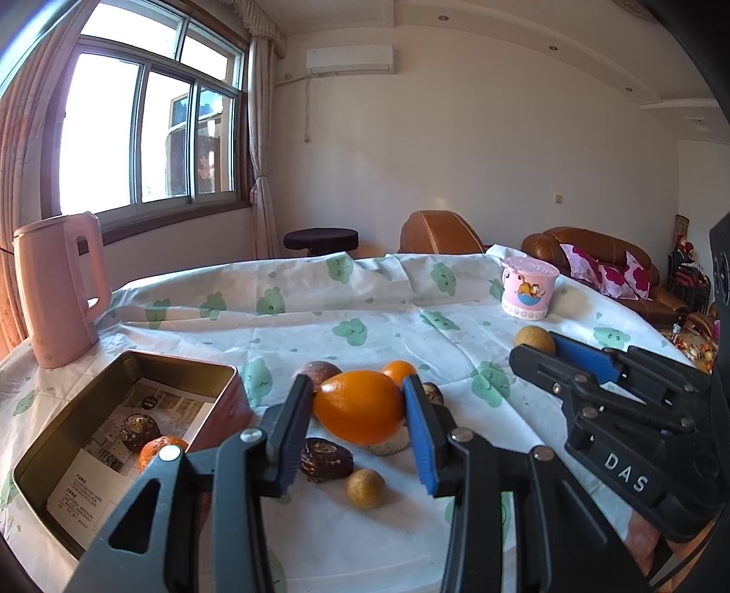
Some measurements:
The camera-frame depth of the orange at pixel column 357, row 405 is 10.4 centimetres.
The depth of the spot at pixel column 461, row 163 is 212.1 centimetres.
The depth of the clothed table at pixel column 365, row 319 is 38.6 centimetres.
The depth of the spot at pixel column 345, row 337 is 34.4 centimetres.
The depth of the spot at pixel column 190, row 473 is 6.1 centimetres.
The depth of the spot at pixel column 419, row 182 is 224.6 centimetres.
